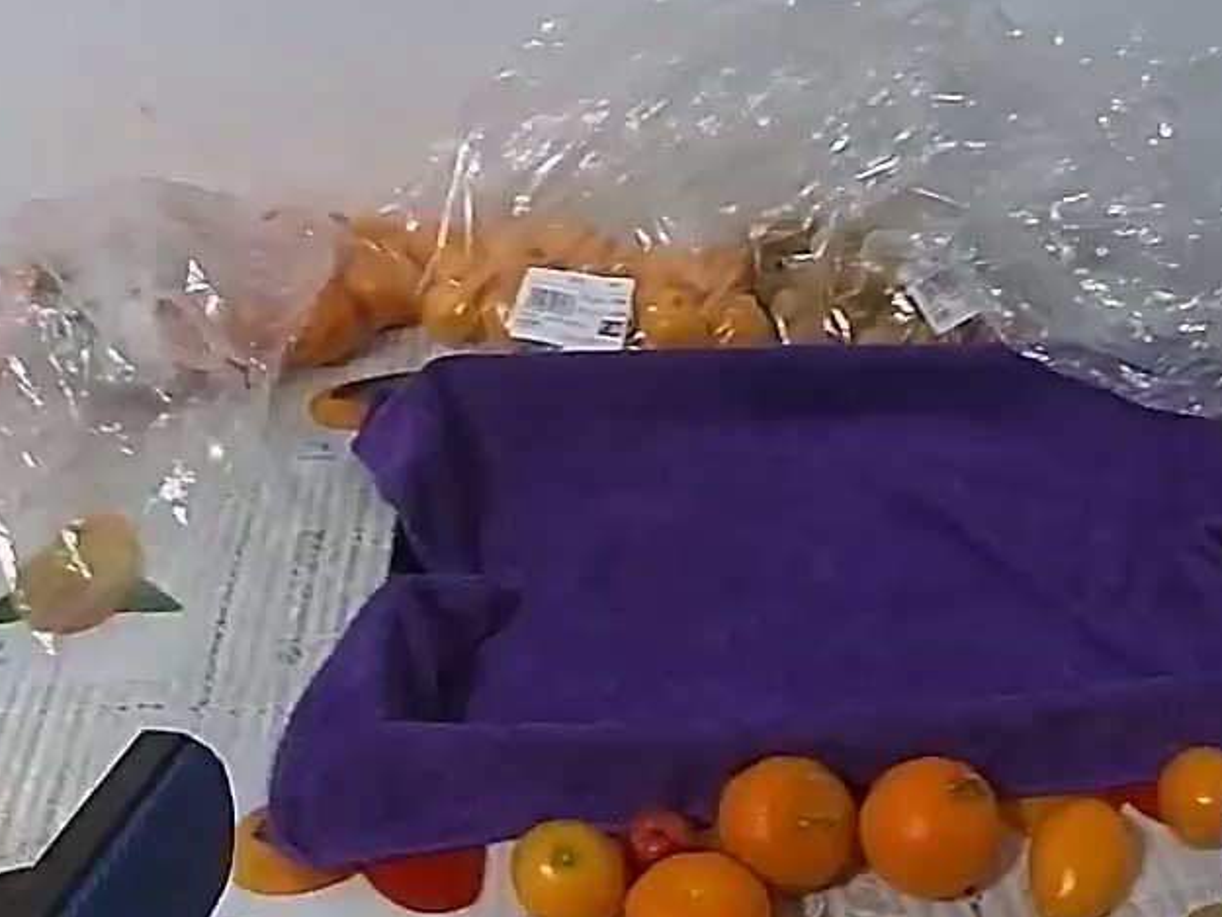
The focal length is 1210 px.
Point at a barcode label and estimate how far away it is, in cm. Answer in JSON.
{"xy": [571, 309], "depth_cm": 56.4}
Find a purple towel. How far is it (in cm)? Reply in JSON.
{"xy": [657, 566], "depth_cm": 45.0}
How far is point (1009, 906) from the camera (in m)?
0.339
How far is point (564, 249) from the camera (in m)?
0.584
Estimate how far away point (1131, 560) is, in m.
0.459
